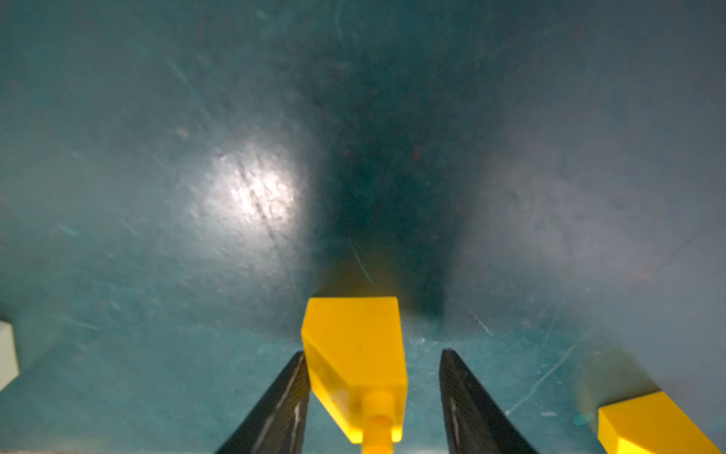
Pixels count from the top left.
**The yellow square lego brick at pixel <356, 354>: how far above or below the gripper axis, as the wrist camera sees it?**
2.2 cm up

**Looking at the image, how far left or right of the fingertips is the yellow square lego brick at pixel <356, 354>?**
0.4 cm left

